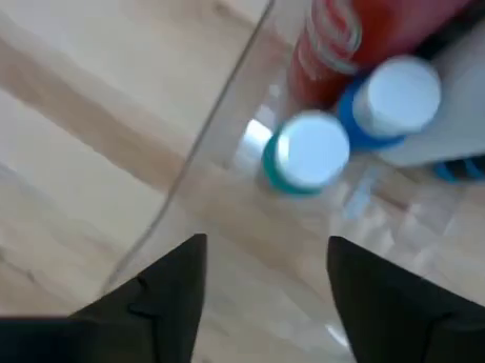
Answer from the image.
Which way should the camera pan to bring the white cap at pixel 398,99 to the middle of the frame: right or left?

Right.

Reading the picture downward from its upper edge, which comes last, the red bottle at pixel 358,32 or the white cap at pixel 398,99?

The white cap.

